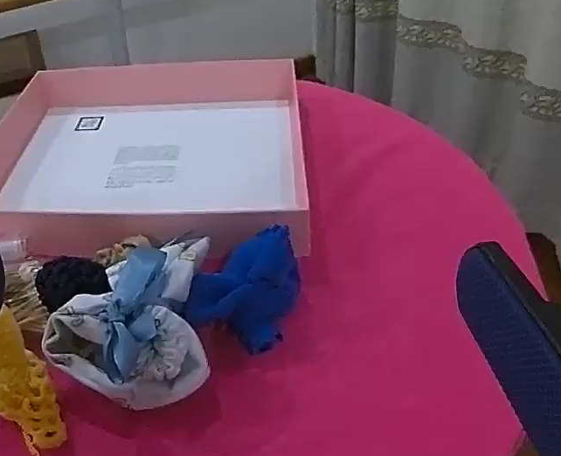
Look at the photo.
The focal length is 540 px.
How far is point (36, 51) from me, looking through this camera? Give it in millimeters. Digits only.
1433
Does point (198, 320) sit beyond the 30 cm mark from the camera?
yes
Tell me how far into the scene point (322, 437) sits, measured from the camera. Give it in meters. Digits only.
0.313
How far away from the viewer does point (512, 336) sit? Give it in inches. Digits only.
3.8
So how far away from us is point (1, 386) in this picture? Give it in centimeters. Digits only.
28.5
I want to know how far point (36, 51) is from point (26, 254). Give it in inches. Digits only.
50.6
